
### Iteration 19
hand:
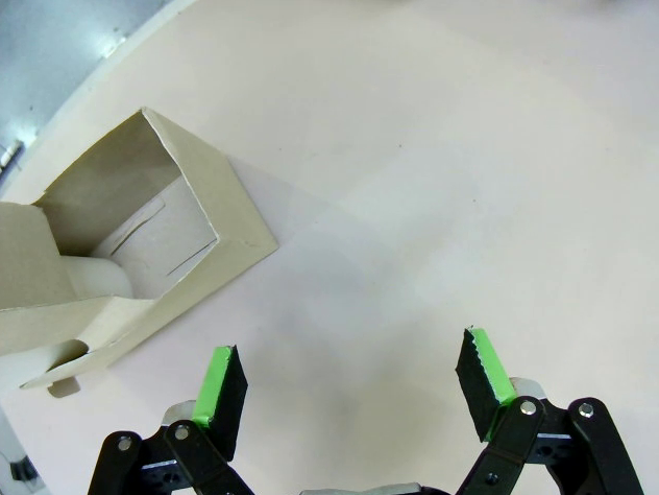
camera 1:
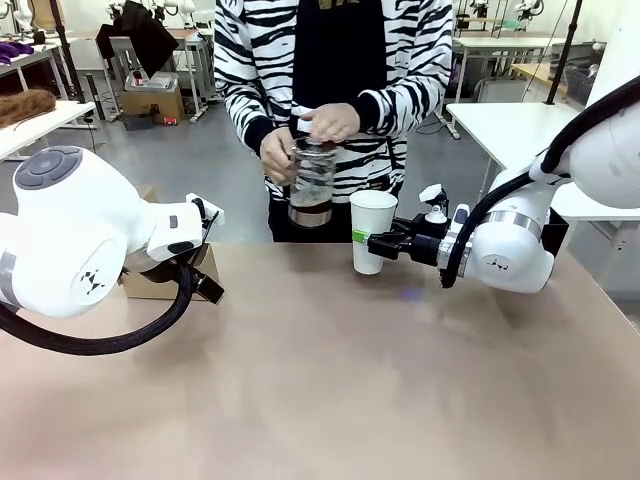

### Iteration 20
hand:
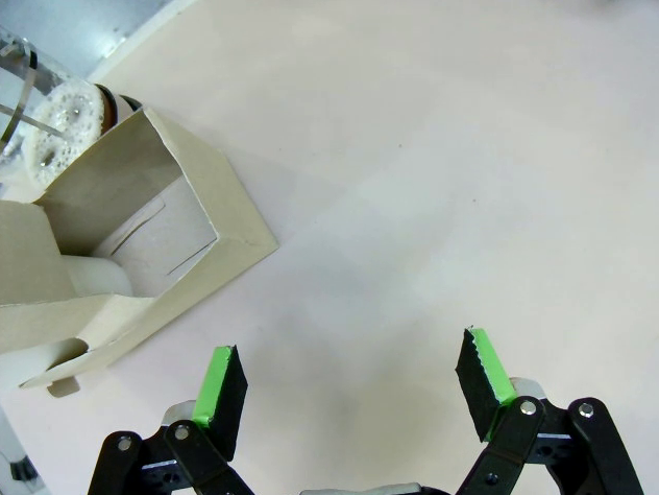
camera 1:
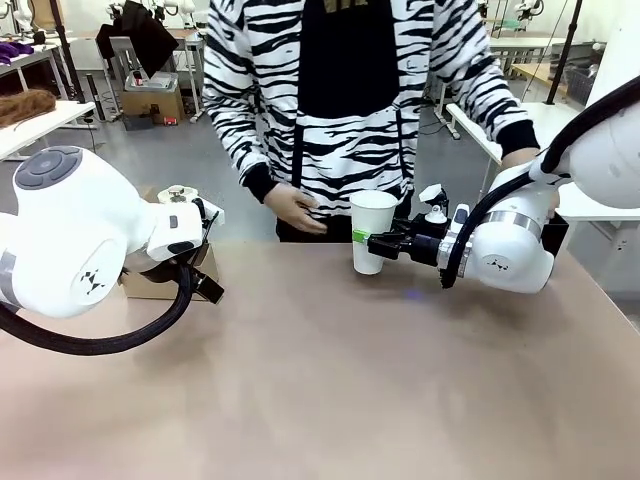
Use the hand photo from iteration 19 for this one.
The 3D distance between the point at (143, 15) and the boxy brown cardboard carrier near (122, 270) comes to 1607 mm.
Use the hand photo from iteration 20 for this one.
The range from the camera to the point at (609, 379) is 209 mm.
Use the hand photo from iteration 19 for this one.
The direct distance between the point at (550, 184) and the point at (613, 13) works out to 201 mm.
